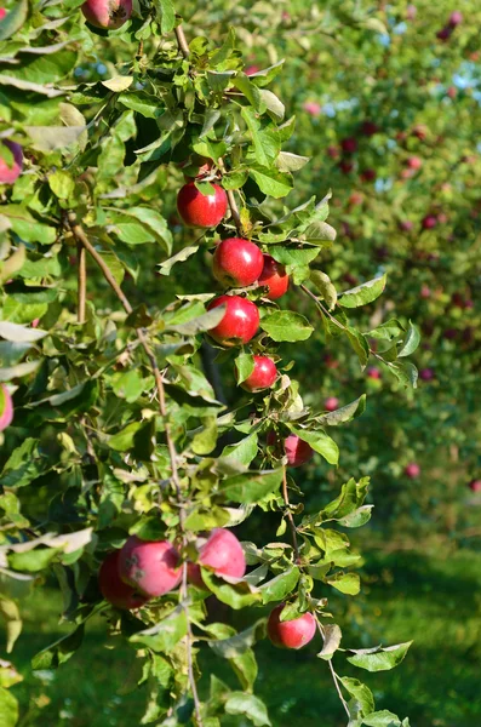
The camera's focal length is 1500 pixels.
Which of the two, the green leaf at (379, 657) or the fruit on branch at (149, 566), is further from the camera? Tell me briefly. The green leaf is more distant.
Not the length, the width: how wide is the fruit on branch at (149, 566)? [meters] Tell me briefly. 0.07 m
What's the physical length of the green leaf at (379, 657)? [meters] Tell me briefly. 0.07 m.
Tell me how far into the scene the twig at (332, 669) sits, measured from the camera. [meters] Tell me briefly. Approximately 1.77 m.
